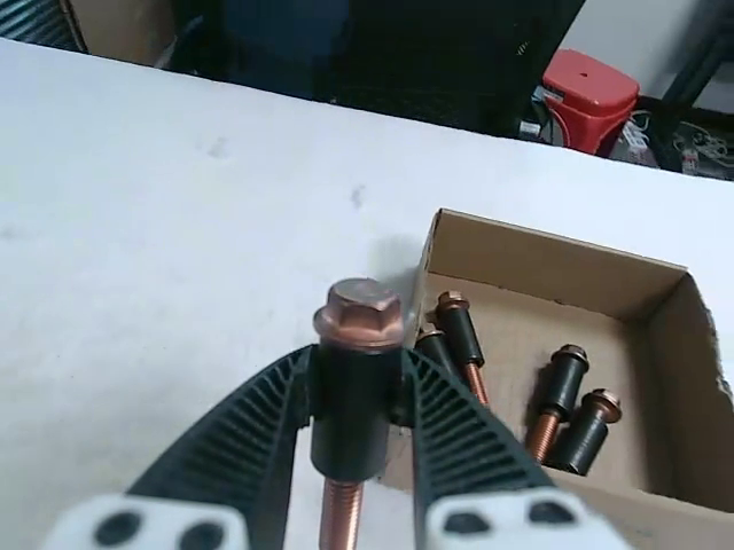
What is the depth value of the spot at <517, 431>?
A: 26.8 cm
B: 55.2 cm
A
how far away is the spot at <219, 486> from the camera in this shot
A: 16.9 cm
B: 8.3 cm
B
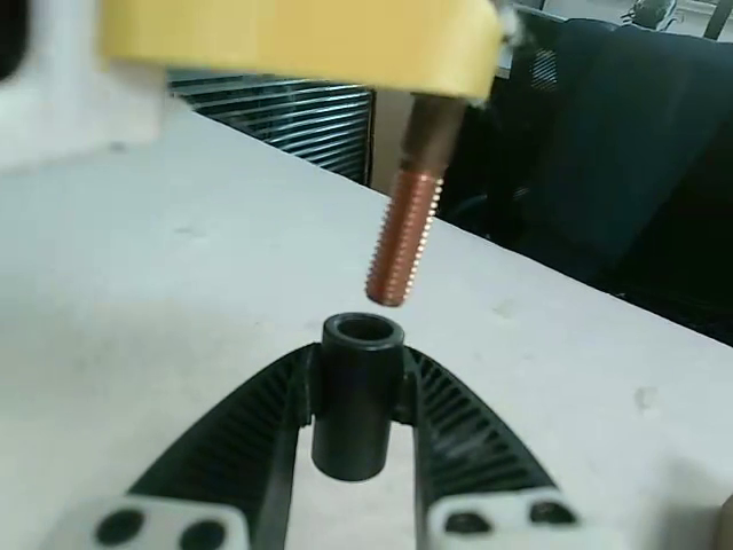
What is the depth value of the spot at <588, 30>?
A: 14.8 cm
B: 46.4 cm
C: 26.2 cm
D: 8.3 cm
B
how far away is the spot at <104, 165> from the camera in this shot
A: 26.0 cm
B: 46.5 cm
B
